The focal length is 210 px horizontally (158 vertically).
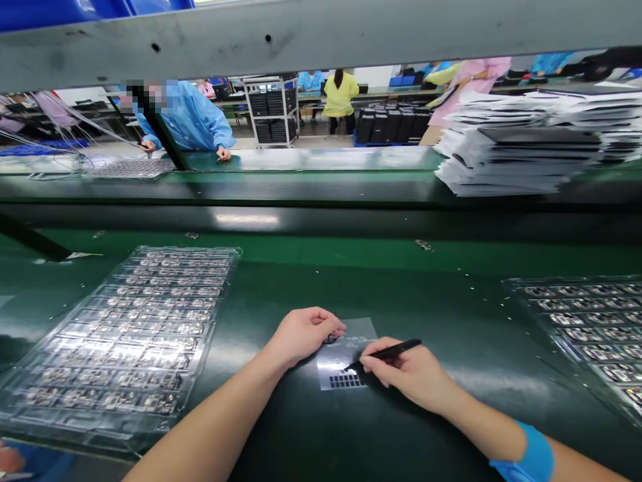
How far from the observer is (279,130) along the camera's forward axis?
2996 millimetres

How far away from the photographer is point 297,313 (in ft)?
1.057

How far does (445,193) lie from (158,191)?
52.86 inches

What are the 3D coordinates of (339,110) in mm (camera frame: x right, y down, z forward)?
(271, -2610, 3313)

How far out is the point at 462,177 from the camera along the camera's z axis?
2.416 ft

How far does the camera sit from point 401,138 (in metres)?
3.216

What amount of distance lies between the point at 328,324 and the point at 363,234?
1.276ft

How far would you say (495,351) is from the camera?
1.188 ft

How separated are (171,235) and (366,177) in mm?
746

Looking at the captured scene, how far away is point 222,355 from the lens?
12.92 inches

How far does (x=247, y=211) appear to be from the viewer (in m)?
0.699

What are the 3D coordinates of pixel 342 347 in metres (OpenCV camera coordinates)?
(0.033, 0.230, 0.351)

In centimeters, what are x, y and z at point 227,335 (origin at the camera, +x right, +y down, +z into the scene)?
(-16.2, 21.8, 34.9)

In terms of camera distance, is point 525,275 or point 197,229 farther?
point 197,229

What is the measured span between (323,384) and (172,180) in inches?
46.68

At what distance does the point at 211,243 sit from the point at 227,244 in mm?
44

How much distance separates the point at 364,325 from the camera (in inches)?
15.14

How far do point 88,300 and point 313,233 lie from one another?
0.541 m

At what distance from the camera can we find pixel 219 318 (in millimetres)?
369
